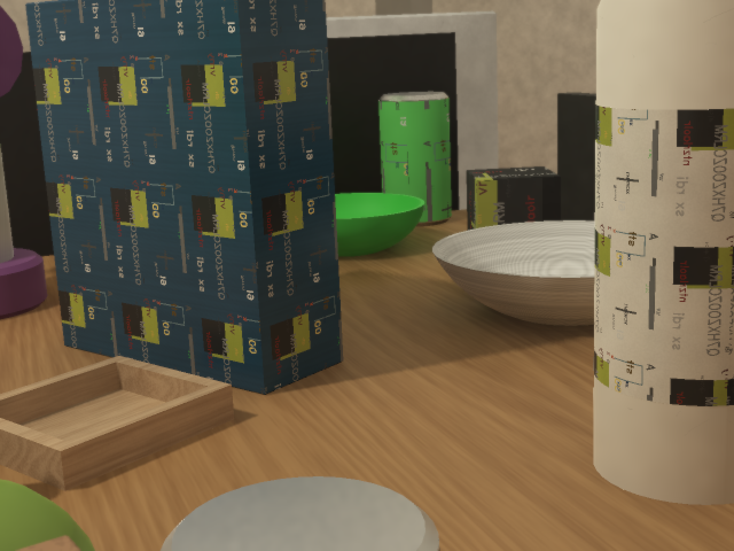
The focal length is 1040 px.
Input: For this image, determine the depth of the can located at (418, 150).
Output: 37.7 inches
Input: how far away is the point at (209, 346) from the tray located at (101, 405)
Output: 2.6 inches
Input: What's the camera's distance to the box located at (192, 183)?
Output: 21.2 inches
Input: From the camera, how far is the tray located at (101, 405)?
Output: 20.7 inches
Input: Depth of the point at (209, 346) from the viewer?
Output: 21.9 inches
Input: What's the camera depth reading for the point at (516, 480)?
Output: 16.7 inches
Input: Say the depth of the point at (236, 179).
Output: 20.4 inches
